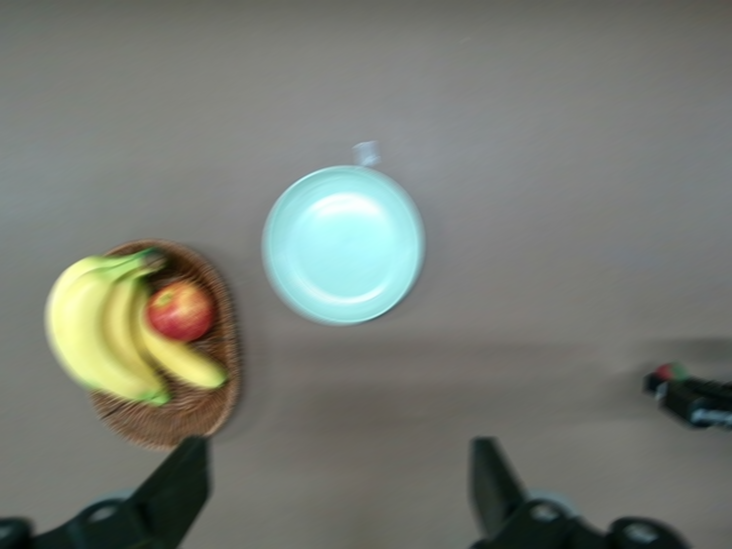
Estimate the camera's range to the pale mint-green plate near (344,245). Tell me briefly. The pale mint-green plate near (344,245) is at a depth of 57.4 cm.
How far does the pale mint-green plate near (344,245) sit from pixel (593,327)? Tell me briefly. Measured in 3D, the distance from pixel (593,327) to the pale mint-green plate near (344,245) is 33.9 cm.
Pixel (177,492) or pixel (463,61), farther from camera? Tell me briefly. Looking at pixel (177,492) and pixel (463,61), the one further back is pixel (463,61).
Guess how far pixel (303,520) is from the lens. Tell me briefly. Pixel (303,520) is at a depth of 62.0 cm.
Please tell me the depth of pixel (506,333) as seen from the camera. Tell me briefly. The range from the camera to pixel (506,333) is 57.9 cm.
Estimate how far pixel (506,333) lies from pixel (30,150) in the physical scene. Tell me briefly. distance from pixel (30,150) to pixel (506,333) is roughly 68.1 cm
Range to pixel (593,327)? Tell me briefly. Pixel (593,327) appears at a camera distance of 57.2 cm.
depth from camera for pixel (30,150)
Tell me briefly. Measured from the camera, pixel (30,150) is 59.2 cm away.
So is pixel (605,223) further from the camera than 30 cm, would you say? yes
